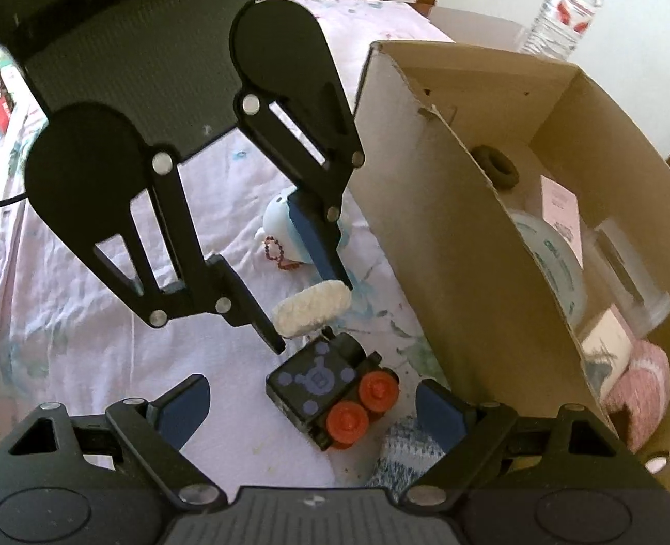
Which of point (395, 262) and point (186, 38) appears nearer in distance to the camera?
point (186, 38)

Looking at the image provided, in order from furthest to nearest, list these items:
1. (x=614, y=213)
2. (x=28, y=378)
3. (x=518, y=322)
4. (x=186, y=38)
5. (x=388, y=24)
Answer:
(x=388, y=24) → (x=614, y=213) → (x=28, y=378) → (x=518, y=322) → (x=186, y=38)

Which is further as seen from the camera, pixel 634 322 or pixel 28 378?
pixel 634 322

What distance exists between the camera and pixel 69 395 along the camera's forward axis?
164 mm

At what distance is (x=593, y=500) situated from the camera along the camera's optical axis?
4.4 cm

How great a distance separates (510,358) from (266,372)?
0.120 meters

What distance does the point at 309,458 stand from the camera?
6.88 inches

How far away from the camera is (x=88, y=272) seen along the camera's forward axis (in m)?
0.199

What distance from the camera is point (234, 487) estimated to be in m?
0.162

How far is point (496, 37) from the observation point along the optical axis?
484mm

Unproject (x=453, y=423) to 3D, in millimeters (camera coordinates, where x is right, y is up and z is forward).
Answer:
(35, -44, 104)

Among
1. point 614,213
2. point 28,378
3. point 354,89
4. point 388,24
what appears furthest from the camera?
point 388,24

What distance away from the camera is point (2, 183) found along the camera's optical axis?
21.5 cm

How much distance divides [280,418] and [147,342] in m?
0.082

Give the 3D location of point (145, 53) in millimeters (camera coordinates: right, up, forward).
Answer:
(-59, 71, 98)

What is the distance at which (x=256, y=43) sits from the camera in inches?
4.79

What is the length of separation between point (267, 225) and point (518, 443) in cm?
16.4

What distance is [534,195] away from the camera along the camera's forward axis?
27.2 cm

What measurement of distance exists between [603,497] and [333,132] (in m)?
0.153

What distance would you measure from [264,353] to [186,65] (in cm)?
14.4

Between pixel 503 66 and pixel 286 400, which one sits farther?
pixel 503 66

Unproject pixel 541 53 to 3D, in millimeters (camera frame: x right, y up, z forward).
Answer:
(268, 284, 385)

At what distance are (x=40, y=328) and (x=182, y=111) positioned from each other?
16.0 centimetres
